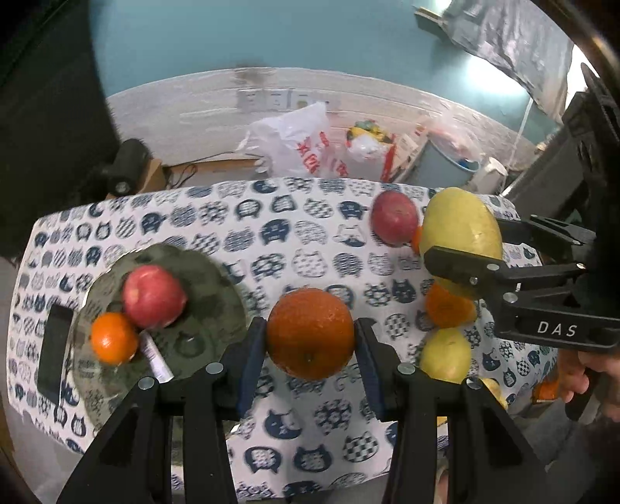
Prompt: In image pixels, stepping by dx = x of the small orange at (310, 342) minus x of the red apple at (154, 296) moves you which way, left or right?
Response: Right.

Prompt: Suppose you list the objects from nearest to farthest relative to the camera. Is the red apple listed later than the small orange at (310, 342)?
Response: Yes.

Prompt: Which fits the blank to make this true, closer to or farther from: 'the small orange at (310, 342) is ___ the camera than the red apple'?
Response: Closer to.

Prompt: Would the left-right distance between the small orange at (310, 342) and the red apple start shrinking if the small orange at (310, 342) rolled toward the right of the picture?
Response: No.

